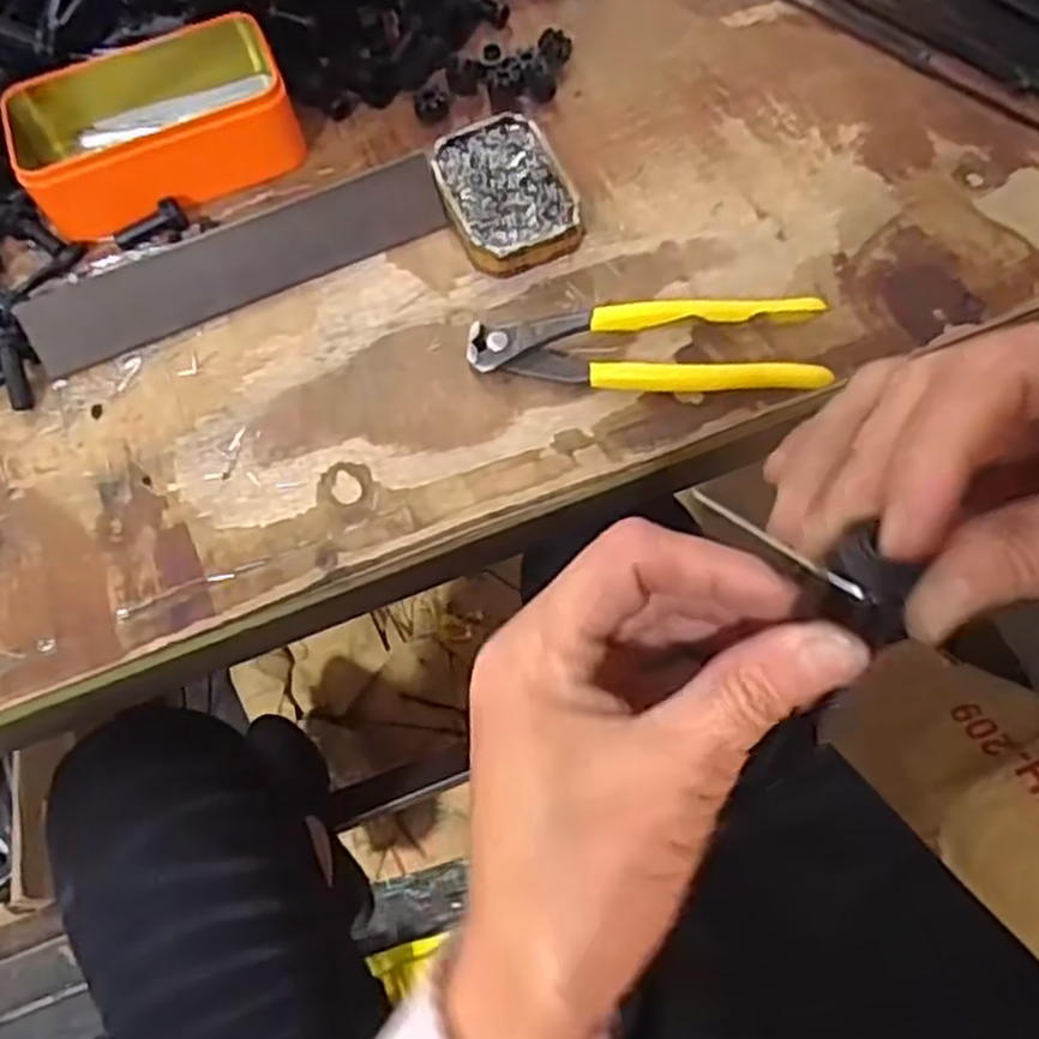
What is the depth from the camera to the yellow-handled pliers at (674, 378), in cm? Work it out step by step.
Opposite edges: (476, 371), (826, 366)
True size parallel to the image plane ≈ 16.5 cm
Size in pixels = √((826 − 476)² + (371 − 366)²) = 350 px
Focal length ≈ 880 px
Depth = focal length × true size ÷ size in pixels = 880 × 16.5 ÷ 350 = 41.5 cm
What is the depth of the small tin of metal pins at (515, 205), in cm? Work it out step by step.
Opposite edges: (476, 122), (539, 265)
True size parallel to the image plane ≈ 8.1 cm
Size in pixels = √((539 − 476)² + (265 − 122)²) = 156 px
Depth = focal length × true size ÷ size in pixels = 880 × 8.1 ÷ 156 = 45.7 cm
